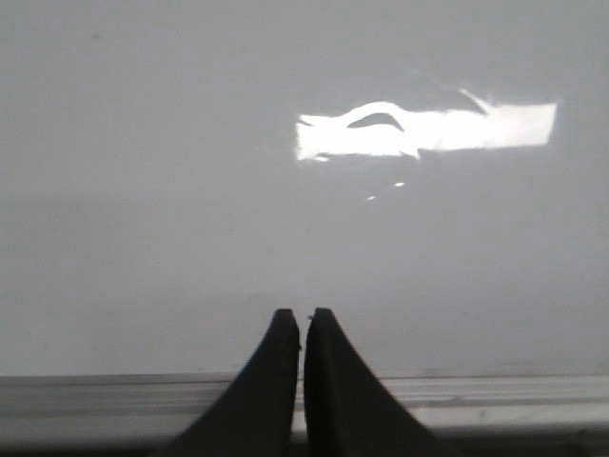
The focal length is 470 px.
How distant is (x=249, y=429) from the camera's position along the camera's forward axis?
66mm

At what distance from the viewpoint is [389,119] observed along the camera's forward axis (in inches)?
6.88

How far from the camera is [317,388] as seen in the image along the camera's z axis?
0.087m

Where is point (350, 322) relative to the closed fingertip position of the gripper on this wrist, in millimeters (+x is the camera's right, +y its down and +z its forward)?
(16, 5, 42)

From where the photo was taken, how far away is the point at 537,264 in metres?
0.167

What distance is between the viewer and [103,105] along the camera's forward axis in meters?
0.166

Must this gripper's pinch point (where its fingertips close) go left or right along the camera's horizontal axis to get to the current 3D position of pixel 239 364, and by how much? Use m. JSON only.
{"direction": "left", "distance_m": 0.021}

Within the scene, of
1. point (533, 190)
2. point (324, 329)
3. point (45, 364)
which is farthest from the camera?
point (533, 190)

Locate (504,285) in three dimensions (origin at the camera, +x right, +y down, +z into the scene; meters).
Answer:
(0.069, 0.026, 0.164)

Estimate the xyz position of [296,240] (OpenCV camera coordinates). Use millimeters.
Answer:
(-3, 11, 161)

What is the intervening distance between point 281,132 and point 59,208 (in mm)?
79

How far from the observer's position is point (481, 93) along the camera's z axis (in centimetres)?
18.0

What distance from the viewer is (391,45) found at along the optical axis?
7.09 inches

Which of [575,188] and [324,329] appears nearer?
[324,329]

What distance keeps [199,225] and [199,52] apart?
0.209 feet

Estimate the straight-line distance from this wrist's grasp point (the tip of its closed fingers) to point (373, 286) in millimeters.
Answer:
50

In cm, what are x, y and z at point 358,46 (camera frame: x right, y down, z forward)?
(2.0, -6.2, 17.9)

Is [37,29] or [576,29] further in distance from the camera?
[576,29]

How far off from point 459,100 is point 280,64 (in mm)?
69

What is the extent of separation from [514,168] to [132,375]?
0.149 m

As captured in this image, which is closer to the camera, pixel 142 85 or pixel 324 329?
pixel 324 329

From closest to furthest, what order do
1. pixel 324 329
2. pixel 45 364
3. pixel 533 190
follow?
pixel 324 329, pixel 45 364, pixel 533 190

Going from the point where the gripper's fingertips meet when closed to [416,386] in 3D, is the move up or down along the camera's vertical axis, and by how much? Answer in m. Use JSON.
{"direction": "down", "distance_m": 0.023}

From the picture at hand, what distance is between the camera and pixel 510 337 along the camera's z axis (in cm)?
16.1

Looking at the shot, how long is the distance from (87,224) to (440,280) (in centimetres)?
12.1

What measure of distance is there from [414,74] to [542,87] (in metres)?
0.050

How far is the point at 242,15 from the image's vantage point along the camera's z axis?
0.176m
